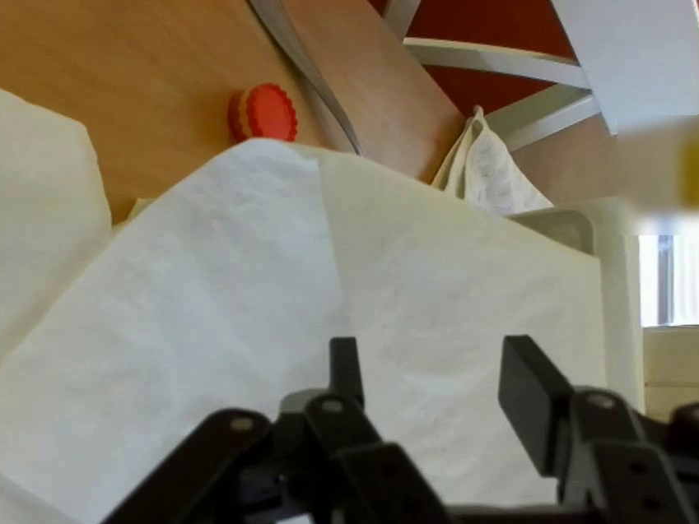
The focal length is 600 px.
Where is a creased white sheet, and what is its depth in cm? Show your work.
Location: (294, 241)
Edge pixels: (24, 341), (600, 309)
Size in the image = √((600 - 24)² + (341 - 309)²) = 577 px
True size ≈ 18.7 cm
Depth = focal length × true size / size in the image = 600 × 18.7 / 577 = 19.4 cm
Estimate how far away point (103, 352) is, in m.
0.19
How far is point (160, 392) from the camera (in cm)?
20.6
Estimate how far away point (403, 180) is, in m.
0.18
